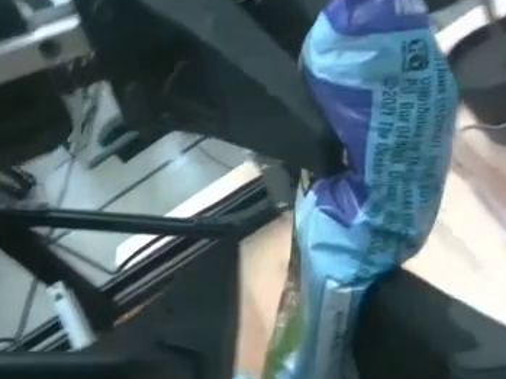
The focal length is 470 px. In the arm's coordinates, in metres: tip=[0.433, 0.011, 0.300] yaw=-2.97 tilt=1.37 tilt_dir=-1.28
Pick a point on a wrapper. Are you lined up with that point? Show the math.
Wrapper: at (377, 70)
Going straight down, the gripper lands: below the image
Gap right in the image ≈ 0.034 m
Gap up in the image ≈ -0.011 m (measured in the arm's xy plane; from this camera angle, the point appears above the landing spot)
Image right, in the arm's axes = (cos(yaw), sin(yaw)) = (cos(-2.97), sin(-2.97)) = (-0.985, -0.171)
Image up, in the arm's axes = (-sin(yaw), cos(yaw)) = (0.171, -0.985)
Move = gap right · image right + gap up · image up = 0.034 · (-0.985, -0.171) + (-0.011) · (0.171, -0.985) = (-0.035, 0.005) m
New position = tip + move = (0.433, 0.011) + (-0.035, 0.005) = (0.398, 0.016) m
Distance to move = √((-0.035)² + 0.005²) = 0.035 m
Lined up (within 0.02 m)? 0.035 ≥ 0.02, so no
